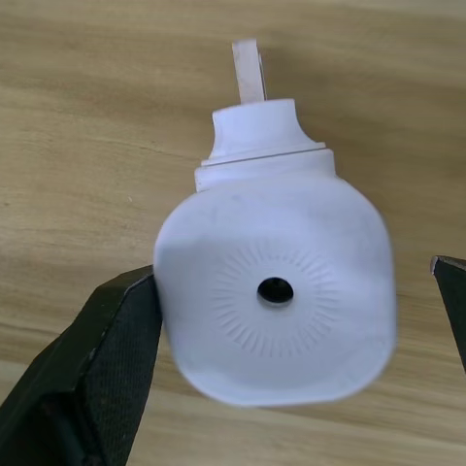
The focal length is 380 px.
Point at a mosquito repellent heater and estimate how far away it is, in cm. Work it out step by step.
Location: (274, 291)
Edge pixels: (257, 52), (283, 404)
Span in pixels = sqrt((283 - 257)^2 + (404 - 52)^2) = 353 px
Real span: about 9.0 cm
Distance from the camera = focal length * real span / span in pixels = 380 * 9.0 / 353 = 9.7 cm
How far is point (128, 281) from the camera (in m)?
0.09
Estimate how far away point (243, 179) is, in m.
0.09
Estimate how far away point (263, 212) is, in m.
0.08
